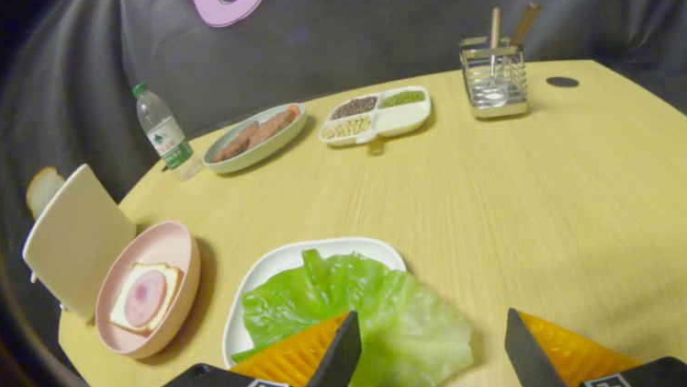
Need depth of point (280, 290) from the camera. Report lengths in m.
0.200 metres
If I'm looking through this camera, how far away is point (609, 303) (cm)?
11.2 centimetres
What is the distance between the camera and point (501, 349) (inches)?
5.0 inches
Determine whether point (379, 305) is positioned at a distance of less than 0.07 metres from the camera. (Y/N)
N
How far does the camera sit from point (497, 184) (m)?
0.242 metres
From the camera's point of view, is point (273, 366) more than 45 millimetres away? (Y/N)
Y
